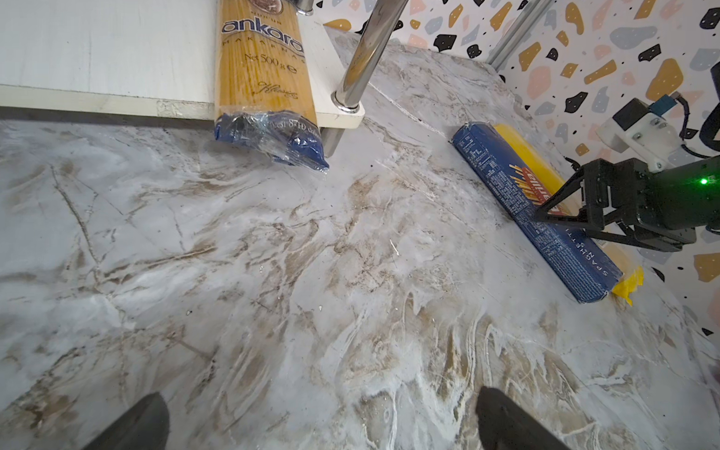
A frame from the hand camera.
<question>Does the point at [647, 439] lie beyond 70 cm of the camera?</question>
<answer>no</answer>
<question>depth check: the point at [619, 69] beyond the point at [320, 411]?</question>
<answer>yes</answer>
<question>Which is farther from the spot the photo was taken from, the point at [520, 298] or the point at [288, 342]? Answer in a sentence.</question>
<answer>The point at [520, 298] is the farther one.</answer>
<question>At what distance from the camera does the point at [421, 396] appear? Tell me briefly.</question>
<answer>Looks like 26.2 cm.</answer>
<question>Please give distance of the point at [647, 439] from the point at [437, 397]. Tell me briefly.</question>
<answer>Around 25.6 cm.</answer>
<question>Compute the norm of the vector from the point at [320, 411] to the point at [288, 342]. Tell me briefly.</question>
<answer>Around 5.1 cm.</answer>
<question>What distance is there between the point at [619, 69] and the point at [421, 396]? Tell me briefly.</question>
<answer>Somewhere around 70.0 cm.</answer>
